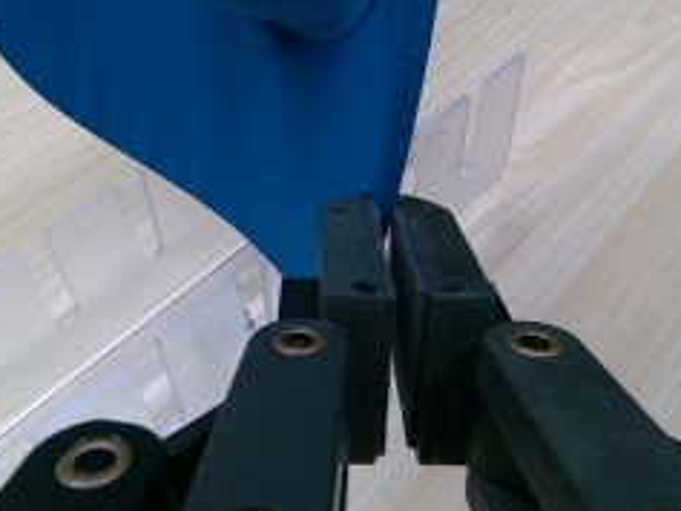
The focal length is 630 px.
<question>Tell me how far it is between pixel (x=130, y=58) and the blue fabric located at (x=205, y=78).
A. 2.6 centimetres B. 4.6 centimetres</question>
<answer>A.</answer>
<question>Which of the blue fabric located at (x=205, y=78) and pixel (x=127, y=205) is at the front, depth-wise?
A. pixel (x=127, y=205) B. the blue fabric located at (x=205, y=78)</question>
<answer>B.</answer>
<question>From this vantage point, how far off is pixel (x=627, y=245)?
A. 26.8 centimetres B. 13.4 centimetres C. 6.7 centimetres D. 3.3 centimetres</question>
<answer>A.</answer>
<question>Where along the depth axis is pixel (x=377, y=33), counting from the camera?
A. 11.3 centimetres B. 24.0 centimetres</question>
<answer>A.</answer>
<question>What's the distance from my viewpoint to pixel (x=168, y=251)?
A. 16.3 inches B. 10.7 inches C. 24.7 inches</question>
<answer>B.</answer>
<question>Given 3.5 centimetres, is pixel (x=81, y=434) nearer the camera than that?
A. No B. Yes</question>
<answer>A.</answer>
